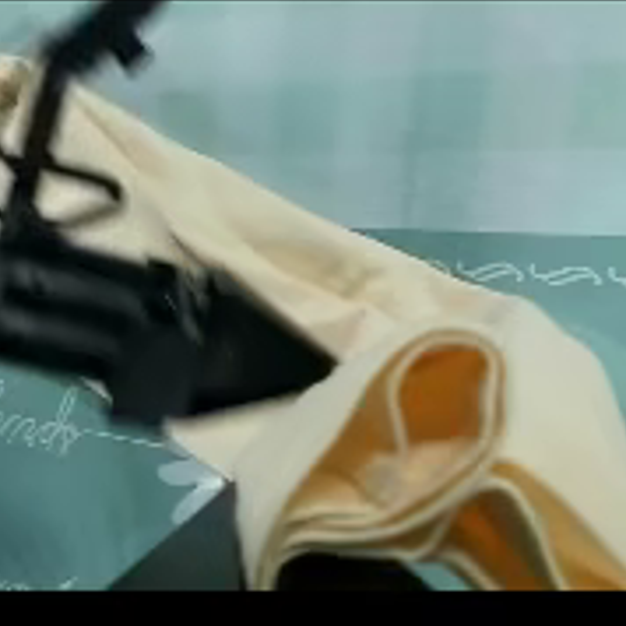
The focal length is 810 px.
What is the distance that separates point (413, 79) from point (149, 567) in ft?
1.119

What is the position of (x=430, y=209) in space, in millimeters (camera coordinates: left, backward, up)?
(-60, -418, 53)

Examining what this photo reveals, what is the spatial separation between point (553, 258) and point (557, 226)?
15mm

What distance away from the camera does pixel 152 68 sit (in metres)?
0.495

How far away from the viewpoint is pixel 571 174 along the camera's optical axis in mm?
390

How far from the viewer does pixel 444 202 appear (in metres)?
0.415

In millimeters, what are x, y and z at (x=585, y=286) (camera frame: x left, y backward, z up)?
(-126, -385, 12)

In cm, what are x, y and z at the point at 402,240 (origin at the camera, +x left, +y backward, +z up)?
(-4.6, -42.4, 3.7)

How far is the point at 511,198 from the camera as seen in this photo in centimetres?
40.1

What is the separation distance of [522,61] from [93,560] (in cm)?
38.2

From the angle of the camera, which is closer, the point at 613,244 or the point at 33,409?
the point at 613,244

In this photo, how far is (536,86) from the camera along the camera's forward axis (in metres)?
0.398

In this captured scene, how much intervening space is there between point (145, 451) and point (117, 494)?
3.6cm

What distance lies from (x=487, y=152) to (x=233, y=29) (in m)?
0.169

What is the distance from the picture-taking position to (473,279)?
16.02 inches

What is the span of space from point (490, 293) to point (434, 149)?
8.0 centimetres

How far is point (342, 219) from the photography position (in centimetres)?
43.8

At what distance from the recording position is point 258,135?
462 mm

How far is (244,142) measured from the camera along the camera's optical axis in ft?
1.529
